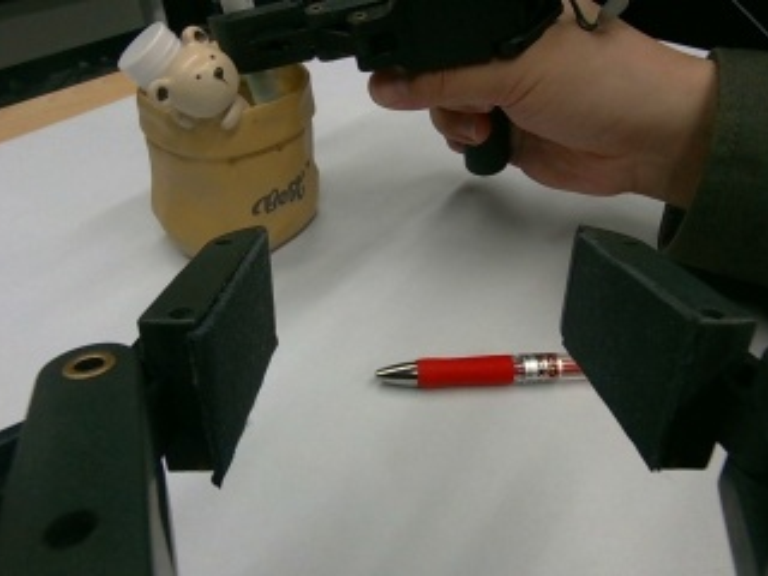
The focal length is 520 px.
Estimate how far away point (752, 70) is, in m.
0.201
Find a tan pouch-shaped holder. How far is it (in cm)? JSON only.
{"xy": [234, 176], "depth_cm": 22.5}
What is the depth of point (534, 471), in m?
0.185
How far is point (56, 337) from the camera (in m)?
0.227
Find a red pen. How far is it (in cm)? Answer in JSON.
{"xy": [502, 368], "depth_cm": 20.8}
